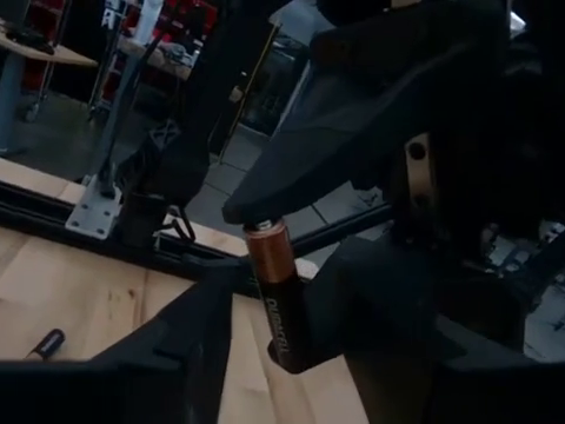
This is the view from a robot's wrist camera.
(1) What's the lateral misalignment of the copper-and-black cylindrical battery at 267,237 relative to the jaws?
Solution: left: 0.2 inches
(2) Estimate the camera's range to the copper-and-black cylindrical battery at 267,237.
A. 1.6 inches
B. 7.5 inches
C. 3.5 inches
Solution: C.
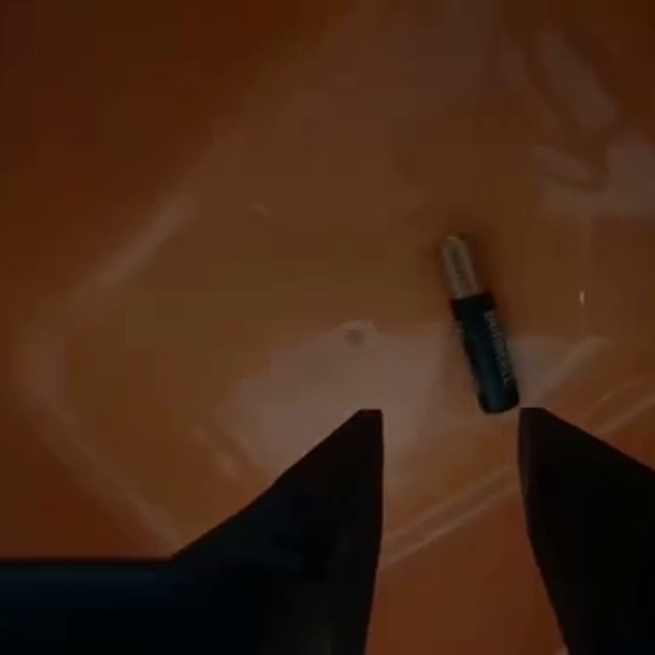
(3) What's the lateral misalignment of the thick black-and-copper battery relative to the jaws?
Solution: right: 0.4 inches
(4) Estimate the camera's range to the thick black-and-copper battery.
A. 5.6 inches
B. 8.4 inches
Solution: A.
